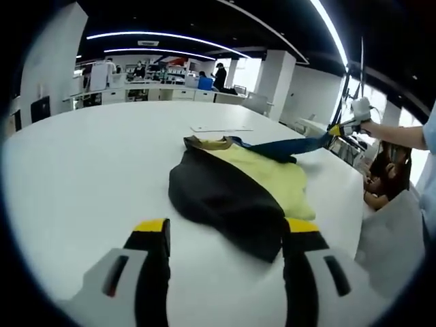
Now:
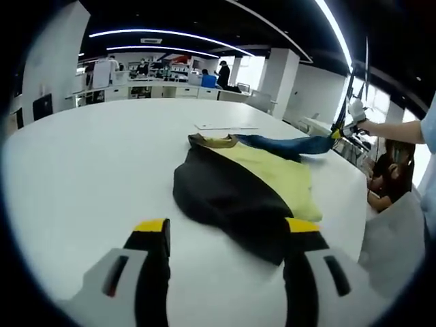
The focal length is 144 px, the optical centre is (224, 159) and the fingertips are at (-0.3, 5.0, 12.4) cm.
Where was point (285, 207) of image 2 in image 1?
[277, 207]
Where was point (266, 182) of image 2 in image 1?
[259, 182]
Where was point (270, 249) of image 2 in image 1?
[264, 248]
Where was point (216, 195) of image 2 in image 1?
[211, 195]
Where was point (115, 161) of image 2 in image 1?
[113, 162]
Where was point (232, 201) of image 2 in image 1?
[225, 201]
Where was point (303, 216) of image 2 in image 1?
[296, 216]
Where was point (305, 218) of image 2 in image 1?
[299, 217]
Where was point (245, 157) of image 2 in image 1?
[239, 158]
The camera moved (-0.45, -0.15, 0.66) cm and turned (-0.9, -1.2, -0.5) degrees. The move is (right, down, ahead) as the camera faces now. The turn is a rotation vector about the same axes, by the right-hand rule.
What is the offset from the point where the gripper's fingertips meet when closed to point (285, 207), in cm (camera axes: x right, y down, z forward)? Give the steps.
Same point in image 1: (277, 207)
Lens distortion: small
Corrected for the turn = (277, 207) rotated by (0.9, 1.2, 0.5) degrees = (280, 205)
Parallax in x = 280 - 285 = -5 px, too small to triangulate
Estimated depth ~ 14.9 cm
Right of the camera ~ 7.0 cm
Down from the camera ~ 5.5 cm
From the fingertips = (right, down, depth) - fingertips = (7.0, 5.5, 14.9) - (-0.3, 5.0, 12.4) = (7.3, 0.5, 2.5) cm
Is that point where the fingertips would close? no
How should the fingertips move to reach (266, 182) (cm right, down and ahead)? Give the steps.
Same point in image 1: (259, 182)
Lens distortion: small
Corrected for the turn = (259, 182) rotated by (0.9, 1.2, 0.5) degrees = (262, 180)
Parallax in x = 262 - 266 = -4 px, too small to triangulate
Estimated depth ~ 27.5 cm
Right of the camera ~ 8.4 cm
Down from the camera ~ 4.4 cm
From the fingertips = (right, down, depth) - fingertips = (8.4, 4.4, 27.5) - (-0.3, 5.0, 12.4) = (8.7, -0.6, 15.1) cm
Is that point where the fingertips would close? no
